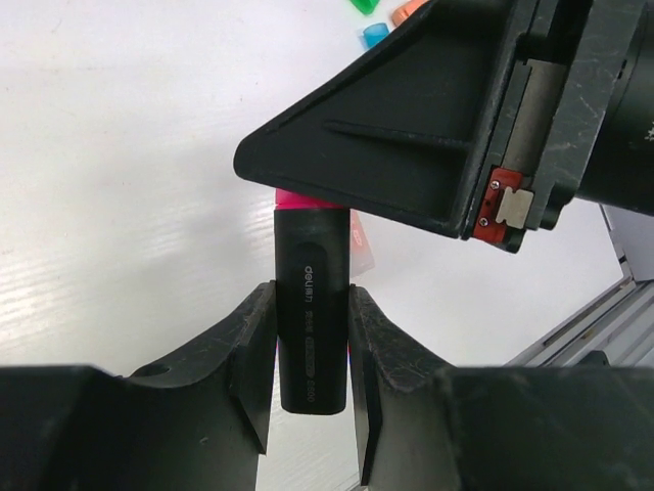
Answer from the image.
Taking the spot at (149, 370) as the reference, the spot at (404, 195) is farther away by 1.6 inches.
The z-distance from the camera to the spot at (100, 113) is 9.6 inches.
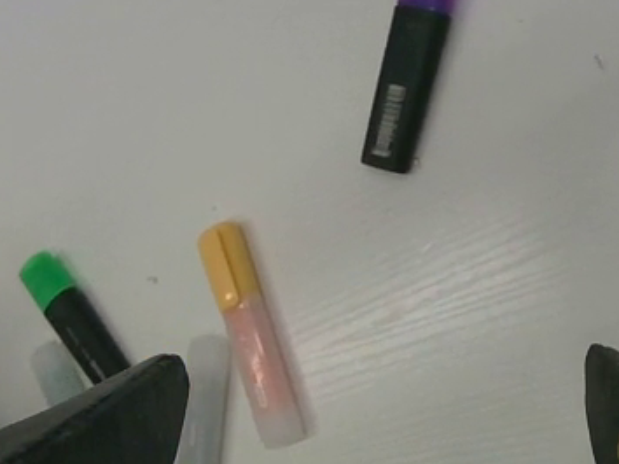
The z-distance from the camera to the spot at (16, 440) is 3.9 inches.
